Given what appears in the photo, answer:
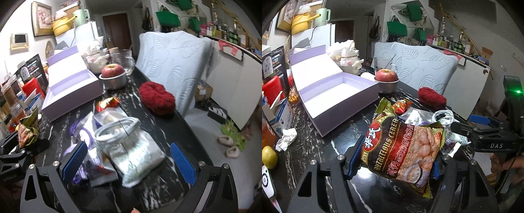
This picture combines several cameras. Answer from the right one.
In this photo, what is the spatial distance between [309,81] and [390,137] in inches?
15.74

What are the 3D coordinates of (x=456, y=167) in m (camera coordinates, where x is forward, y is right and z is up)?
(0.058, 0.050, -0.044)

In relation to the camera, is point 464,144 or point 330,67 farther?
point 330,67

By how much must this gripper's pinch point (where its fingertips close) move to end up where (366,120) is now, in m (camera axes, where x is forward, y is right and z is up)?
(0.121, -0.067, 0.011)

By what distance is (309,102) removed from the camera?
0.28 m

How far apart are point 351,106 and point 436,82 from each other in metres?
0.40

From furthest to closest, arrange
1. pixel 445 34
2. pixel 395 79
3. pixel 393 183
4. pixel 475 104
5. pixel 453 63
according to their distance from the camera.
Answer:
pixel 445 34 > pixel 475 104 > pixel 453 63 > pixel 395 79 > pixel 393 183

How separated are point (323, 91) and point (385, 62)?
28.6 centimetres

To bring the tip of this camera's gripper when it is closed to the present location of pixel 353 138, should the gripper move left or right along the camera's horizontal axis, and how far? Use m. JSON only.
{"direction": "left", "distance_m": 0.084}

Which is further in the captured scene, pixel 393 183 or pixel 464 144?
pixel 464 144

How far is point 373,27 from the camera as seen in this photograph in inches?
66.08

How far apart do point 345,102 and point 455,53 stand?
1.58m

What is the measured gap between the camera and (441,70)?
424 mm

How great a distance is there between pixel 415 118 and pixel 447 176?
14.6cm

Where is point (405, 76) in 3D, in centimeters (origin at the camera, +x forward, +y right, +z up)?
(56.6, 7.9, 20.0)

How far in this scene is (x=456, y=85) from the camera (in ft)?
4.22

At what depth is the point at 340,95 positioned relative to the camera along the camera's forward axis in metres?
0.33

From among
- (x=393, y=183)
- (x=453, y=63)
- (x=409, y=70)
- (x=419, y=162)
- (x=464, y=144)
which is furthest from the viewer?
(x=409, y=70)

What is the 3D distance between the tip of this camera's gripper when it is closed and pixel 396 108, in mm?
137

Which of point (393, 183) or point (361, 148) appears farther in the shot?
point (393, 183)

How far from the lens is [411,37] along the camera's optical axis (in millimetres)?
1954

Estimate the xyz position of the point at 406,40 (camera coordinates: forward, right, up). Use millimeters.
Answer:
(1970, 344, 1691)

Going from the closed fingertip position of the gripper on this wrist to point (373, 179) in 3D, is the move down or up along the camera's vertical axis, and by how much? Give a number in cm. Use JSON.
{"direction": "down", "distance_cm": 8.1}

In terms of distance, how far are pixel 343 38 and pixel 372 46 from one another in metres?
1.68

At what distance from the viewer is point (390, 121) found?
90 mm

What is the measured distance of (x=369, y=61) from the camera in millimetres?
2351

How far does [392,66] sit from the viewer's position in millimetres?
416
